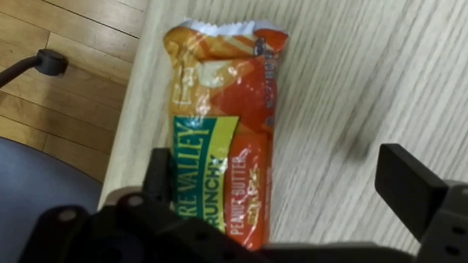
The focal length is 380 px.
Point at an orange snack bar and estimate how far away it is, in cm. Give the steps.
Location: (225, 106)
Edge pixels: (171, 127), (273, 137)
Apparent size = sqrt((273 - 171)^2 + (137 - 127)^2) = 102 px
Actual size ≈ 4.1 cm
Depth = focal length * actual size / apparent size = 380 * 4.1 / 102 = 15.3 cm
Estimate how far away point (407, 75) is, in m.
0.16
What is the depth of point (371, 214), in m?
0.18
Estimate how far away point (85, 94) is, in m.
0.90
